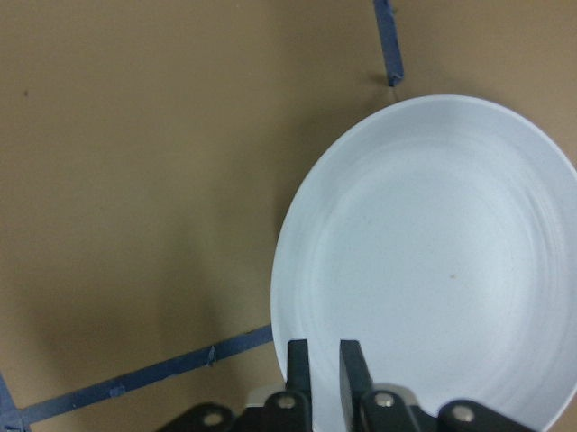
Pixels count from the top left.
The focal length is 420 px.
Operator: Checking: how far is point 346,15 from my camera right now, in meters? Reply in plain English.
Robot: The range from the camera to point 346,15 is 0.217 m.
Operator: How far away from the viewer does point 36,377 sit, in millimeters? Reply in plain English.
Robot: The distance from the camera to point 36,377 is 210 mm.
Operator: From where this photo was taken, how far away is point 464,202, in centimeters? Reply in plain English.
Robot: Point 464,202 appears at a camera distance of 24.4 cm.
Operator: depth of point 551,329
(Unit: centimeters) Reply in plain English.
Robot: The depth of point 551,329 is 25.0 cm.
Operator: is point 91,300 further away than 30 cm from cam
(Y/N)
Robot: N
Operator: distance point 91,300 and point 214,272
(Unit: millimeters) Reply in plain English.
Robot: The distance of point 91,300 from point 214,272 is about 62 mm.
